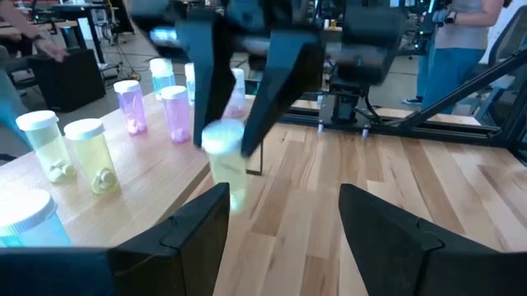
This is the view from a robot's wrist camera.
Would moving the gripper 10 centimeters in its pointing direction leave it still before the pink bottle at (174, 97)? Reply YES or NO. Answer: YES
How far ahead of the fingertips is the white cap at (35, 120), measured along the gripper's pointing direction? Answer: 4.5 inches.
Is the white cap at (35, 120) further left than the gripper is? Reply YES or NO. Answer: YES
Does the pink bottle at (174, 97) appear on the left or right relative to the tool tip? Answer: That's left.
